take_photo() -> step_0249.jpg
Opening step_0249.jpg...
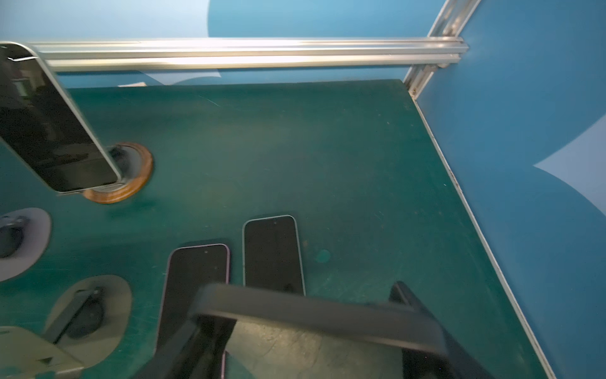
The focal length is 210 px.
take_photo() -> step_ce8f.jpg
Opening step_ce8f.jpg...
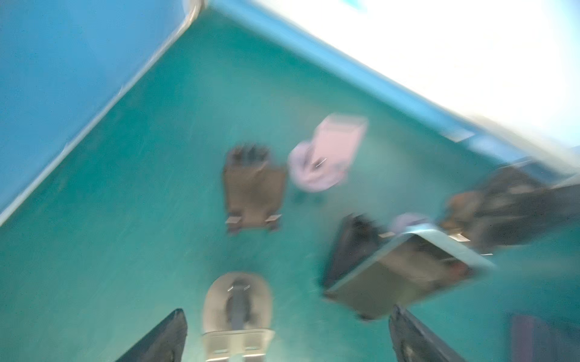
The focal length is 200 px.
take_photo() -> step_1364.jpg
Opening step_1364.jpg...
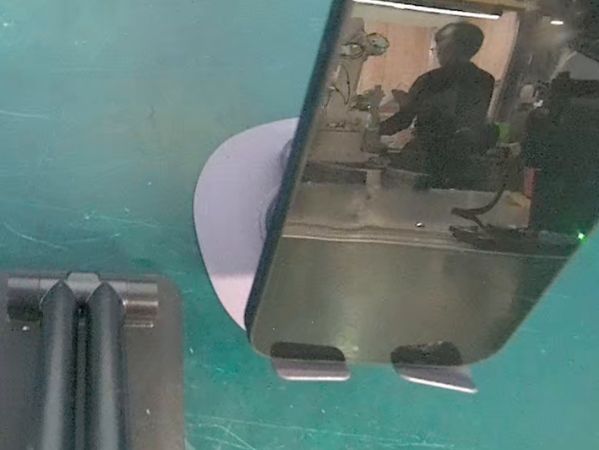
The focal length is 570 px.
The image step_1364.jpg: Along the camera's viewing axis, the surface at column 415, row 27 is 115 millimeters out.
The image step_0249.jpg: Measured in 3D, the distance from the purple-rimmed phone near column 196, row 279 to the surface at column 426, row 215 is 324 millimeters.
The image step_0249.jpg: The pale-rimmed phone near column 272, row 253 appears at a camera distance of 274 millimeters.
